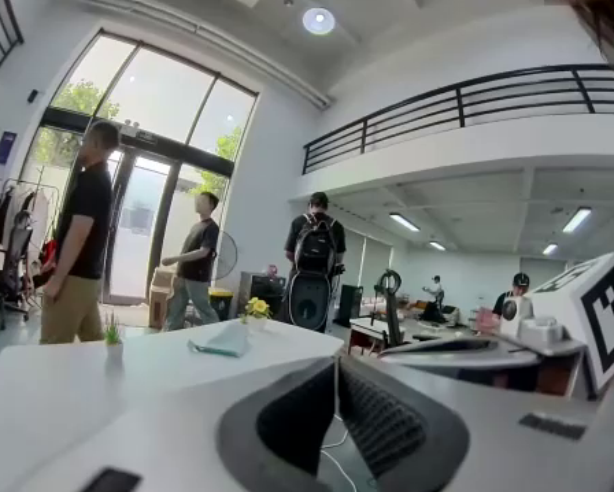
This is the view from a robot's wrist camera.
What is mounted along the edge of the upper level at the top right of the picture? It is a black railing with horizontal bars.
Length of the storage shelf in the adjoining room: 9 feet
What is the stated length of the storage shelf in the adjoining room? The storage shelf is stated to be 9 feet long.
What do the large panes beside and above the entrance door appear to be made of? They appear to be made of glass.
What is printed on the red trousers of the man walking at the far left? His trousers are tan, not red.
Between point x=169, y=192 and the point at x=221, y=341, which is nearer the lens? Depth-wise, of the point at x=221, y=341 and point x=169, y=192, the nearer is the point at x=221, y=341.
